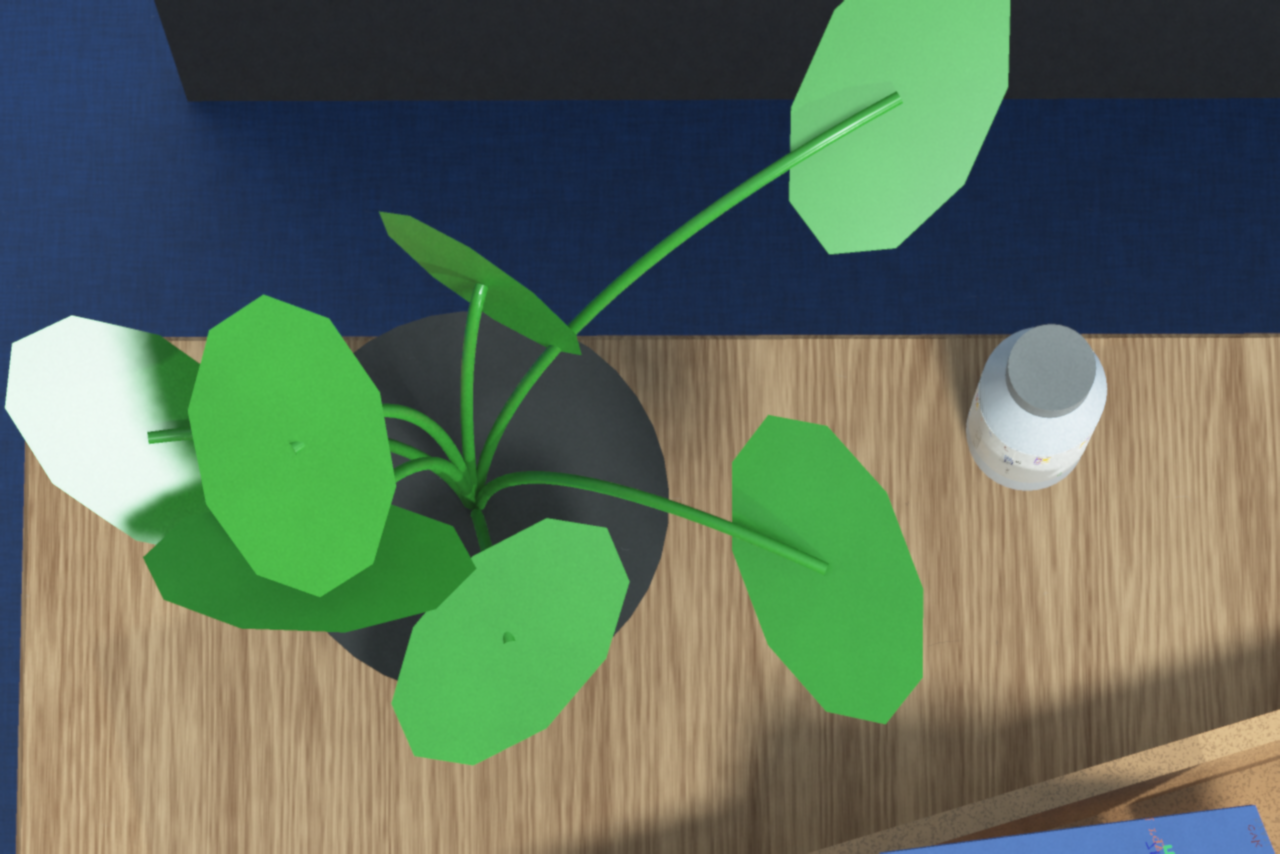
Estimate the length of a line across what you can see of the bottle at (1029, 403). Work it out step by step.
Physical size: about 4.3 cm
Endpoints: (979, 381), (1092, 431)
Size in the image = sqrt((1092 - 979)^2 + (431 - 381)^2) = 124 px
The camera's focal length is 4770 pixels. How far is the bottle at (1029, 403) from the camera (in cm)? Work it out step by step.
Depth = focal length * physical size / size in the image = 4770 * 4.3 / 124 = 165.4 cm
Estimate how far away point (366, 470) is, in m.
1.350
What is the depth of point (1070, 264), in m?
2.469
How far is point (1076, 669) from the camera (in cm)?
171.0
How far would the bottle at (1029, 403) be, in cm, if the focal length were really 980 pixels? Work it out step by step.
Depth = focal length * physical size / size in the image = 980 * 4.3 / 124 = 34.0 cm
